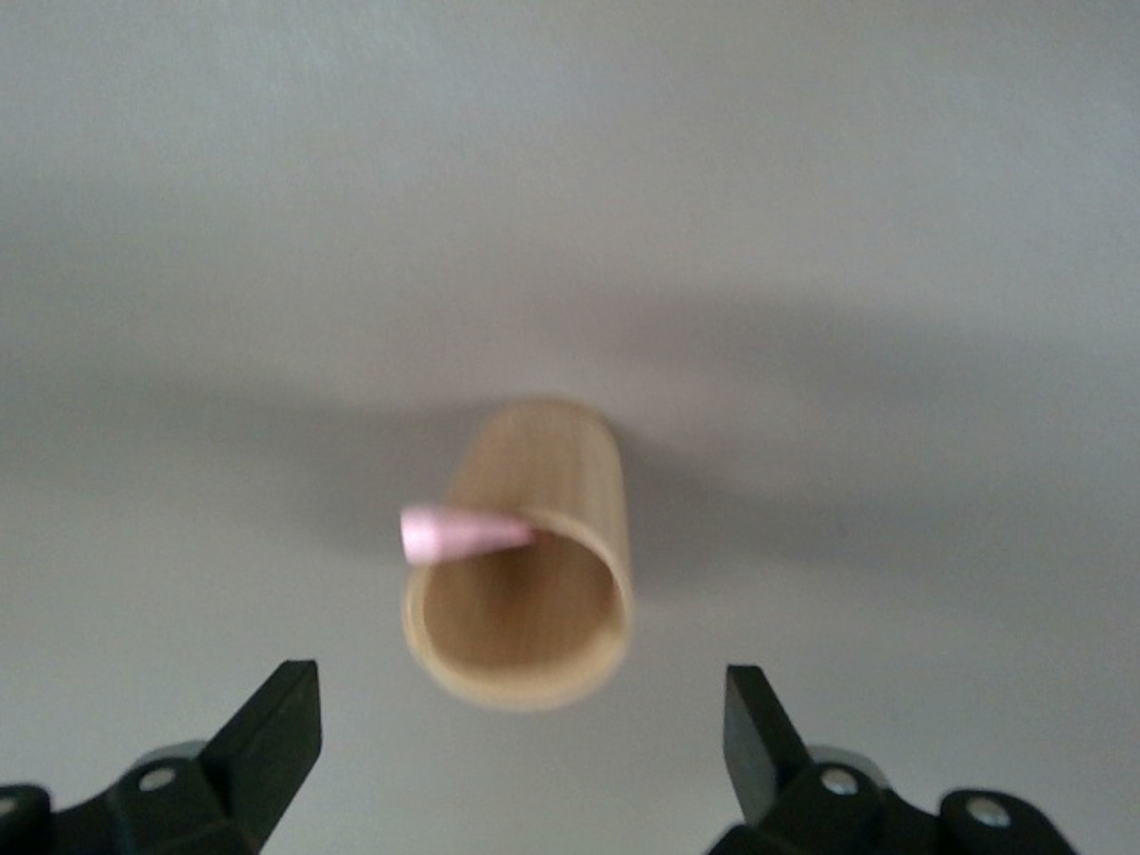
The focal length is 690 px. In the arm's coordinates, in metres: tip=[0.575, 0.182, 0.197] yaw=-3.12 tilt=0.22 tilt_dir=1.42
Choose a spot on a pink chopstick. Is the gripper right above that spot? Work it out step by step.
Pink chopstick: at (460, 533)
Going straight down, the gripper lands at: (547, 534)
Gap right in the image ≈ -0.030 m
Gap up in the image ≈ 0.001 m
Image right, in the arm's axes = (cos(yaw), sin(yaw)) = (cos(-3.12), sin(-3.12)) = (-1.000, -0.022)
Image up, in the arm's axes = (-sin(yaw), cos(yaw)) = (0.022, -1.000)
Move = gap right × image right + gap up × image up = -0.030 × (-1.000, -0.022) + 0.001 × (0.022, -1.000) = (0.030, 0.000) m
New position = tip + move = (0.575, 0.182) + (0.030, 0.000) = (0.605, 0.182) m
Distance to move = √(0.030² + 0.000²) = 0.030 m
Lined up (within 0.02 m)? 0.030 ≥ 0.02, so no
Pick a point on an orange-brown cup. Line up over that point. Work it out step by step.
Orange-brown cup: at (526, 556)
Going straight down, the gripper lands at: (547, 534)
Gap right in the image ≈ -0.017 m
Gap up in the image ≈ -0.060 m
Image right, in the arm's axes = (cos(yaw), sin(yaw)) = (cos(-3.12), sin(-3.12)) = (-1.000, -0.022)
Image up, in the arm's axes = (-sin(yaw), cos(yaw)) = (0.022, -1.000)
Move = gap right × image right + gap up × image up = -0.017 × (-1.000, -0.022) + (-0.060) × (0.022, -1.000) = (0.016, 0.060) m
New position = tip + move = (0.575, 0.182) + (0.016, 0.060) = (0.591, 0.242) m
Distance to move = √(0.016² + 0.060²) = 0.062 m
Already lined up (within 0.02 m)? 0.062 ≥ 0.02, so no
